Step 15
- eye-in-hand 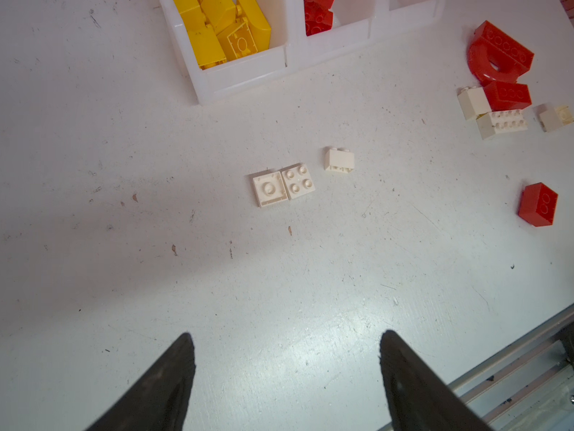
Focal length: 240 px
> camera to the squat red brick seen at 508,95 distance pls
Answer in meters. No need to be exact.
~0.36 m.
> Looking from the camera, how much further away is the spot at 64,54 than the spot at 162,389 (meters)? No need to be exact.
~0.18 m.
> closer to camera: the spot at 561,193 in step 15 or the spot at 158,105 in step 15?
The spot at 158,105 in step 15.
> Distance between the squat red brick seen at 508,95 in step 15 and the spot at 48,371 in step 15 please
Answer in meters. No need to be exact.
~0.63 m.
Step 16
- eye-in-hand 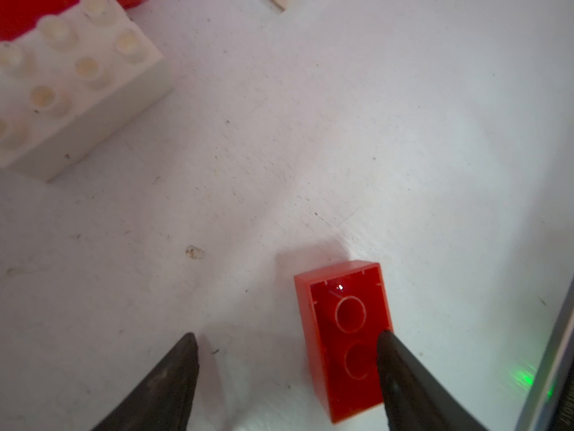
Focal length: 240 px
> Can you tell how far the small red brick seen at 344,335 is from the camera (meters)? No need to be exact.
~0.09 m.
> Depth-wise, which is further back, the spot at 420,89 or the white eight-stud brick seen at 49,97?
The spot at 420,89.
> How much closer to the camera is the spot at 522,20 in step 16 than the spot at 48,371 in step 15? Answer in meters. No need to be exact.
0.04 m.
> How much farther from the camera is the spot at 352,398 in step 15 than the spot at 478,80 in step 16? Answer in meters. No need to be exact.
0.11 m.
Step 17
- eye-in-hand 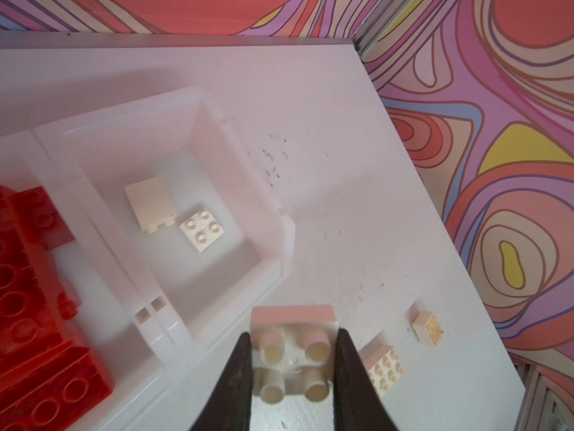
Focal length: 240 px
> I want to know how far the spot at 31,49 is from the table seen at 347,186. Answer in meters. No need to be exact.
~0.38 m.
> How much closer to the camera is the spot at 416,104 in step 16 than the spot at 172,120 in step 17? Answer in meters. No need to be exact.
0.07 m.
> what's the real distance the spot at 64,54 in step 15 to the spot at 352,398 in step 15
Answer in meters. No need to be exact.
~0.46 m.
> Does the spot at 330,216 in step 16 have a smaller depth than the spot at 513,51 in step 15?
Yes.
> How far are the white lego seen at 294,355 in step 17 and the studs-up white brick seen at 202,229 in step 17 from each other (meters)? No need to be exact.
~0.18 m.
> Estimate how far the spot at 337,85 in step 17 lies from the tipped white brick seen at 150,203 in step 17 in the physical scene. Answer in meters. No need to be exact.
~0.37 m.
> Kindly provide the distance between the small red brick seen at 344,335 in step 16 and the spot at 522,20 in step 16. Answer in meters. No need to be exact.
~0.23 m.
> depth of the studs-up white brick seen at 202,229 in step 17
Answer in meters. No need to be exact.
~0.24 m.
